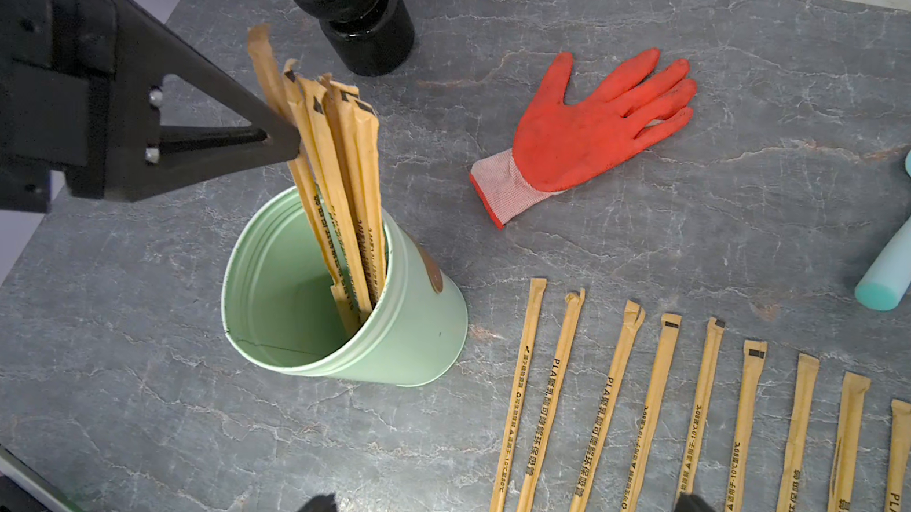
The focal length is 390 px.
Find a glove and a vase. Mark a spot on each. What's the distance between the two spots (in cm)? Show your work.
Glove: pixel (591, 117), depth ≈ 37.2 cm
Vase: pixel (368, 22), depth ≈ 39.2 cm
Difference across the image ≈ 24.1 cm
Depth difference = 39.2 − 37.2 = 2.0 cm
Straight-line distance = √(difference across the image² + depth difference²) = √(24.1² + 2.0²) = 24.2 cm
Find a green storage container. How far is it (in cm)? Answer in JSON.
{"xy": [412, 336], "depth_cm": 24.5}
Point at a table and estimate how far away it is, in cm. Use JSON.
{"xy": [724, 232], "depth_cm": 33.6}
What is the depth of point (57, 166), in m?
0.125
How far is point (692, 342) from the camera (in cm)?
32.0
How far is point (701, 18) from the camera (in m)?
0.389
